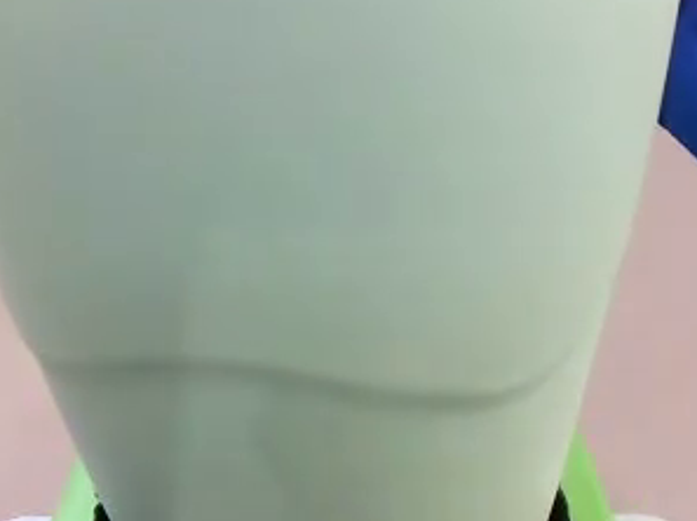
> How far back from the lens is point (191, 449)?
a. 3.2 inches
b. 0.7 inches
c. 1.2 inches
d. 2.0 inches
a. 3.2 inches
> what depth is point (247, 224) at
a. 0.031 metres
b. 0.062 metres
b. 0.062 metres
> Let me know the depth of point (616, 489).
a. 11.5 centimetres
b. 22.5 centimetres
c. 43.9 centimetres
b. 22.5 centimetres
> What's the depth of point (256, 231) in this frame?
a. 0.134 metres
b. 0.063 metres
b. 0.063 metres
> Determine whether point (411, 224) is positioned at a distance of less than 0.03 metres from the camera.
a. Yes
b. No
b. No
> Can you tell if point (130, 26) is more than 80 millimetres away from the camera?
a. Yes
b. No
b. No
